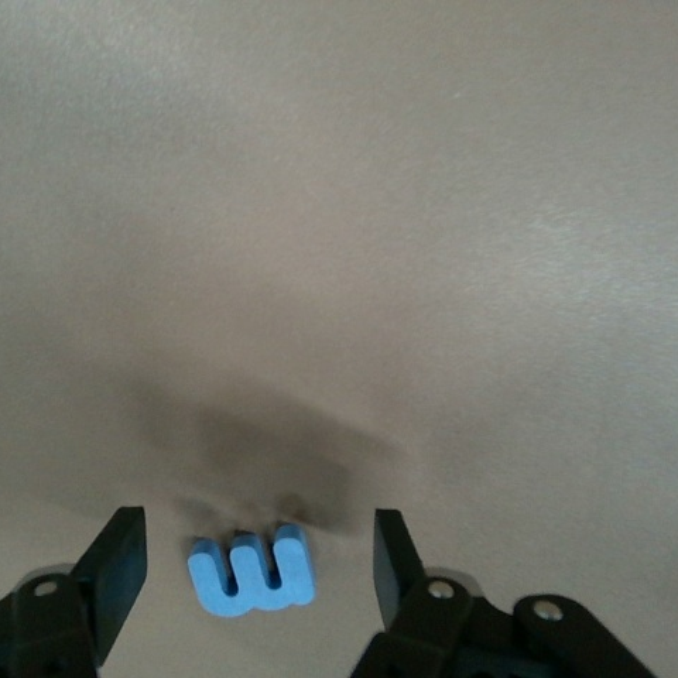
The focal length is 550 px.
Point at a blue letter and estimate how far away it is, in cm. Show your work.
Pixel: (249, 572)
Endpoints: (192, 582), (309, 562)
Size in pixels = √((309 - 192)² + (582 - 562)²) = 119 px
Real size ≈ 3.7 cm
Depth = focal length · real size / size in pixels = 550 · 3.7 / 119 = 17.1 cm
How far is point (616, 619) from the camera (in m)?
0.173
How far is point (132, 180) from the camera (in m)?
0.148
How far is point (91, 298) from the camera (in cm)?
15.7
